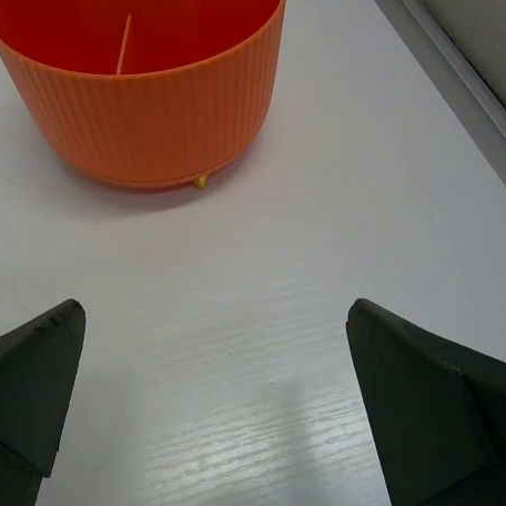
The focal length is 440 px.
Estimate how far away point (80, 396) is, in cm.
20.5
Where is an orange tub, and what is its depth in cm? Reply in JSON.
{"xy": [117, 111], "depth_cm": 19.6}
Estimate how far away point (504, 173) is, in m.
0.283
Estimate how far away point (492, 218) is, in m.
0.259
